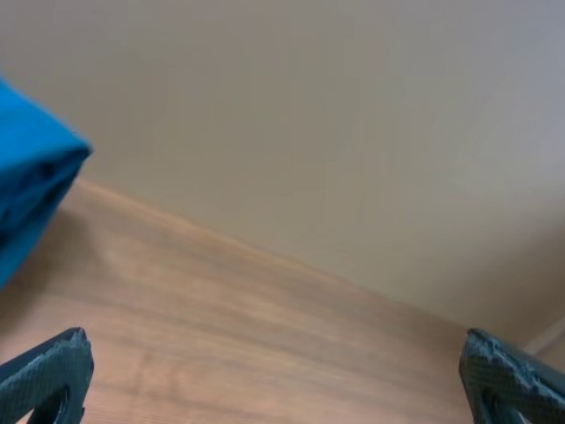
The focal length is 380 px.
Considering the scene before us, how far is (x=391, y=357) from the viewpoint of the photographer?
61.8 centimetres

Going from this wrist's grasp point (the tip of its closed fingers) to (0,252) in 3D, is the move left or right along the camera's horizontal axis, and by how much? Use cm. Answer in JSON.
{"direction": "left", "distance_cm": 23.6}

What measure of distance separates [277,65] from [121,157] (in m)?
0.265

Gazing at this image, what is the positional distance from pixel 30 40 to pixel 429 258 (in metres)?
0.735

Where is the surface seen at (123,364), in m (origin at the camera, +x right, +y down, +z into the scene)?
(-0.152, 0.146, 0.361)

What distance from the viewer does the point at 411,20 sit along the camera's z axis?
0.507 metres

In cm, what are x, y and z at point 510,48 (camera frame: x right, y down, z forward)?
(32.5, -23.3, 54.3)

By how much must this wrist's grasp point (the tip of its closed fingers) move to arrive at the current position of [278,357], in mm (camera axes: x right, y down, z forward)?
(-4, 150, 387)

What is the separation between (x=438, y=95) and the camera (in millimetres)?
570

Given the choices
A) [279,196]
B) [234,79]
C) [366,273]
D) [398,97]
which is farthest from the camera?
[366,273]

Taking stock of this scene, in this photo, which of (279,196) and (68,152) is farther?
(279,196)

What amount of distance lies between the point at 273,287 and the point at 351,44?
374 millimetres

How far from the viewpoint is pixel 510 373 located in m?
0.076

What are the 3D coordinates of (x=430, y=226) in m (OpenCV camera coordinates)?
(0.274, 0.027, 0.711)

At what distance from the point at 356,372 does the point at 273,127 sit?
1.222ft

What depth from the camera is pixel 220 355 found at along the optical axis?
43.4 cm

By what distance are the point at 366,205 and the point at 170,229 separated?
33.1cm

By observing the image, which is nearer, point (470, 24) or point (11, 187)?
point (11, 187)

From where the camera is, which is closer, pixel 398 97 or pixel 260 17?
pixel 260 17

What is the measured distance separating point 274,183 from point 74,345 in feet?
1.773

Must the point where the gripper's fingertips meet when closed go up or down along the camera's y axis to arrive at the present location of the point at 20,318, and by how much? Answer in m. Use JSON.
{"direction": "down", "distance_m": 0.063}

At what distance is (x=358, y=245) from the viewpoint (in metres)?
0.713

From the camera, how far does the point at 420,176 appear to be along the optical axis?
2.117ft

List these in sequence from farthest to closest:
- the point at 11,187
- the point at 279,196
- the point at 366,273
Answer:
the point at 366,273, the point at 279,196, the point at 11,187

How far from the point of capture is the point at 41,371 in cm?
7.5

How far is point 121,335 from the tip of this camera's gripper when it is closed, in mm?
347

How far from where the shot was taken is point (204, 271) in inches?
21.52
